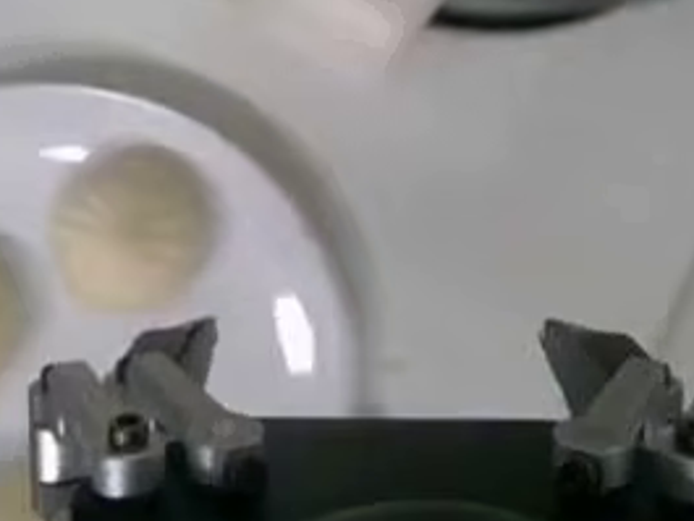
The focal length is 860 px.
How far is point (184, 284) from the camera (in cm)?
41.6
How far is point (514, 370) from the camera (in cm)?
44.4
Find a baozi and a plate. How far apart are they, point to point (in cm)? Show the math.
Baozi: at (132, 226), depth ≈ 41.3 cm
Plate: at (22, 132), depth ≈ 41.0 cm
Difference in the image plane ≈ 6.9 cm
Depth difference = 41.3 − 41.0 = 0.3 cm
Straight-line distance = √(difference in the image plane² + depth difference²) = √(6.9² + 0.3²) = 6.9 cm
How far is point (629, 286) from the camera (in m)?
0.465
